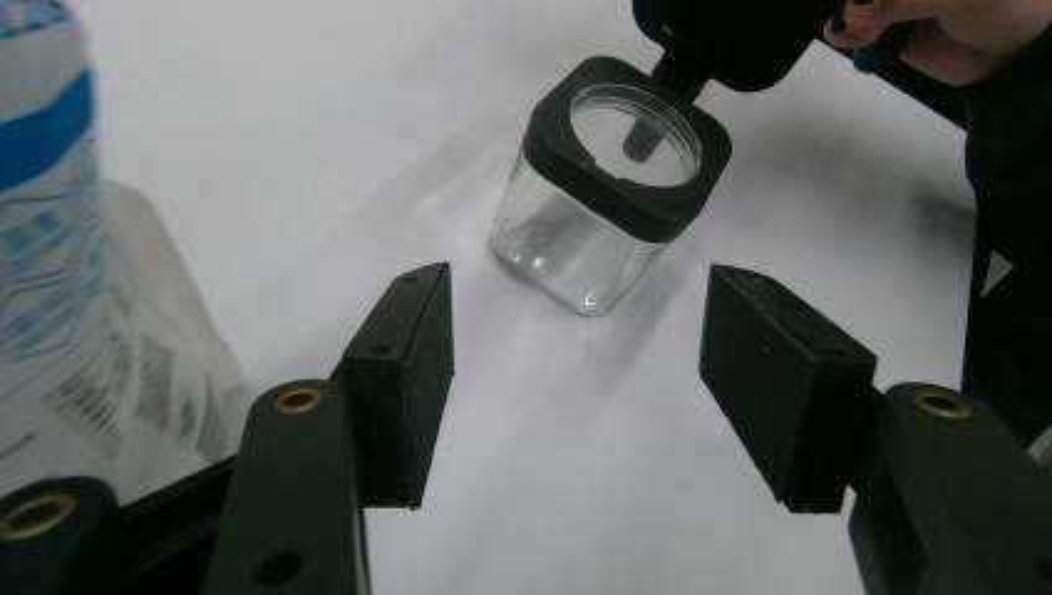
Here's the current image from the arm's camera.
Q1. Let me know whether the black lid at 651,211 exceeds 3 cm in width.
Options: No | Yes
A1. Yes

Q2. Where along the depth axis is the black lid at 651,211, counting from the camera?
Options: 37.8 cm | 27.0 cm | 13.7 cm | 19.2 cm
A2. 19.2 cm

